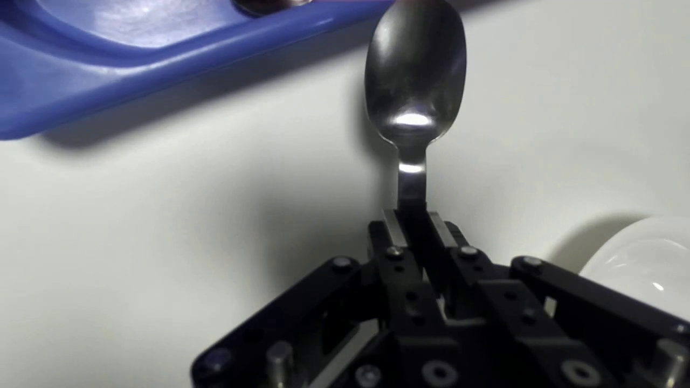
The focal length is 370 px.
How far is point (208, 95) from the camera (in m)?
0.180
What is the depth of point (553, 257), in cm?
25.8
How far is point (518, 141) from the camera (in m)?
0.236
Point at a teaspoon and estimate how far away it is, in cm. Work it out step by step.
Location: (415, 76)
Opposite edges: (366, 104), (460, 104)
Span in pixels = 460 - 366 = 94 px
Physical span ~ 4.1 cm
Distance = focal length * physical span / span in pixels = 370 * 4.1 / 94 = 16.1 cm
